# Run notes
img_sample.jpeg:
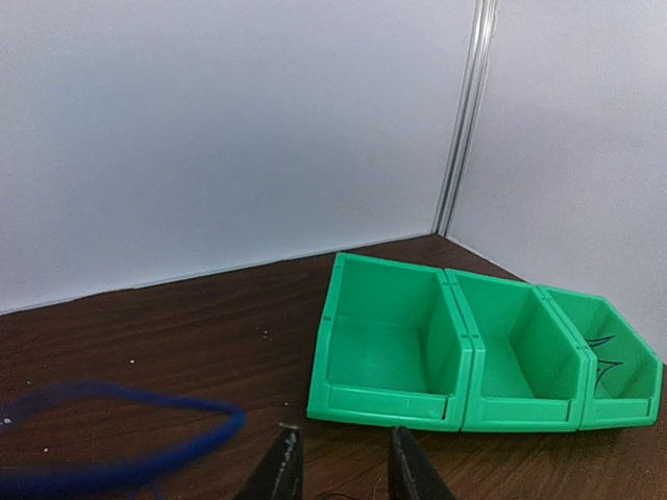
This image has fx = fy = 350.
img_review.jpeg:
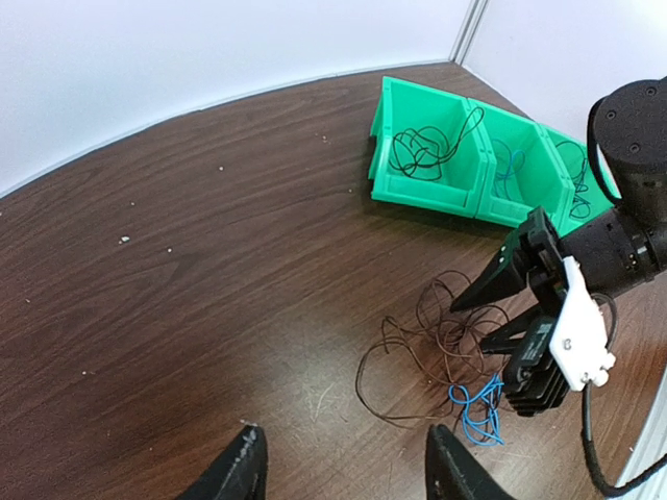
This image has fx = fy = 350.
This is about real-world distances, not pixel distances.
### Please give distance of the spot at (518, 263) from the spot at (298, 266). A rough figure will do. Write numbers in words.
twenty centimetres

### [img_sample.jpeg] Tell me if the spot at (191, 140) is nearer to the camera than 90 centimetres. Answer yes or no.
yes

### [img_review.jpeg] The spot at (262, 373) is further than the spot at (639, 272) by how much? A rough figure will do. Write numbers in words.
eleven centimetres

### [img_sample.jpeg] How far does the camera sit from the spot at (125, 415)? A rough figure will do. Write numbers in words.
twenty-three centimetres

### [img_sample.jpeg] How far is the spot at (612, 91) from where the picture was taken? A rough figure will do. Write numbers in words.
forty-three centimetres

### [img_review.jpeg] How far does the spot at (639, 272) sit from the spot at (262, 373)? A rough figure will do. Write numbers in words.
twenty-nine centimetres

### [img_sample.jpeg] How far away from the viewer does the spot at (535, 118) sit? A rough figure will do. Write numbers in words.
fifty-six centimetres

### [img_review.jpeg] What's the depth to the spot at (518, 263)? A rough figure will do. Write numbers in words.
twenty-one centimetres

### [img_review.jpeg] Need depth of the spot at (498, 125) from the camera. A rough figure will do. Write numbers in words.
forty-five centimetres

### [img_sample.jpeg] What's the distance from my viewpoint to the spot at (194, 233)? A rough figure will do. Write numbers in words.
forty-five centimetres

